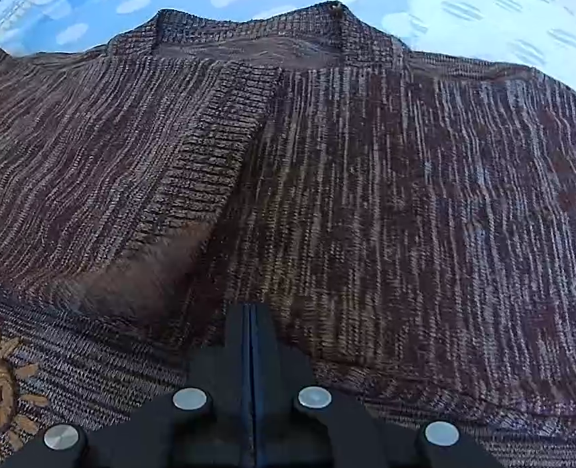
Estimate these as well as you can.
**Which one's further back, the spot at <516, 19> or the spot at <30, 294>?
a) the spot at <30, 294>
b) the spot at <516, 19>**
b

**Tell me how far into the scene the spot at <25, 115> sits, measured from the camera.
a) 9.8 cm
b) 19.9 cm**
b

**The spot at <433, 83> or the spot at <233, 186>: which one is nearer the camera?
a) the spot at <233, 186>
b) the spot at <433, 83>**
a

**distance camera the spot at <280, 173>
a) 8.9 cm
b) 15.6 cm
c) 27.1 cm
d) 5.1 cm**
b

